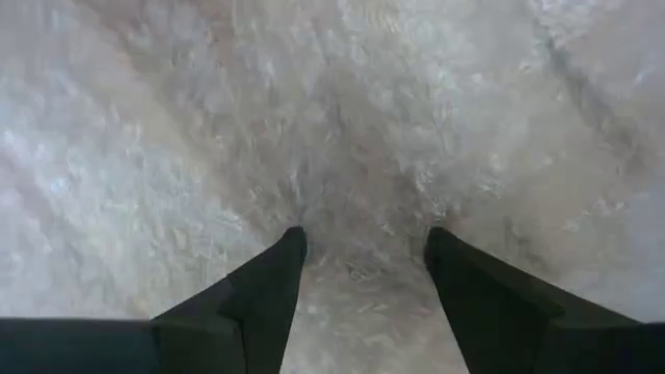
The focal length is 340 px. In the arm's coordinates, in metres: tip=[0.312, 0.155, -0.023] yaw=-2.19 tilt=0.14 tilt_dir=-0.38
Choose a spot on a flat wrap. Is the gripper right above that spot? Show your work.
Flat wrap: pixel (357, 259)
Where the gripper would land: (366, 245)
Error right in the picture ~ -0.003 m
Error up in the picture ~ -0.001 m
Picture right, in the arm's axes = (cos(yaw), sin(yaw)) = (cos(-2.19), sin(-2.19)) = (-0.580, -0.814)
Picture up, in the arm's axes = (-sin(yaw), cos(yaw)) = (0.814, -0.580)
Move = error right * picture right + error up * picture up = -0.003 * (-0.580, -0.814) + (-0.001) * (0.814, -0.580) = (0.001, 0.003) m
Target = tip + move = (0.312, 0.155) + (0.001, 0.003) = (0.313, 0.158) m
Length of the move = sqrt(0.001**2 + 0.003**2) = 0.003 m
Lined up (within 0.02 m)? 0.003 < 0.02, so yes
